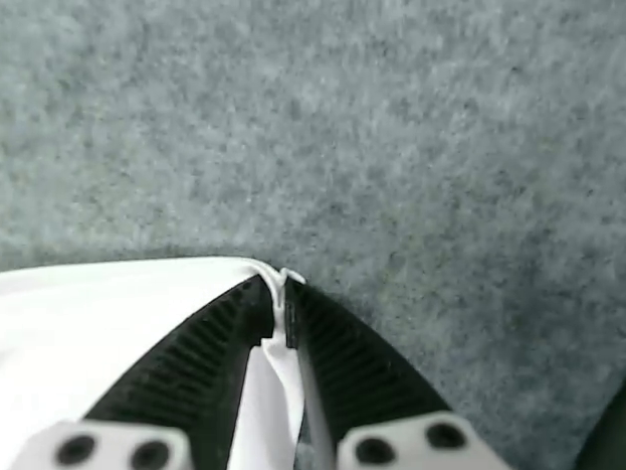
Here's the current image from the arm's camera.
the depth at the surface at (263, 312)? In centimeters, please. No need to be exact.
12

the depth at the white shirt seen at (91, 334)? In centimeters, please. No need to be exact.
12

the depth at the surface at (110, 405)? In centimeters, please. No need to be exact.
8

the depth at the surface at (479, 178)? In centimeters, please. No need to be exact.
11

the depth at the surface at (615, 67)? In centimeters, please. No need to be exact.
10

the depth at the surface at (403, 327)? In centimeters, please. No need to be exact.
12

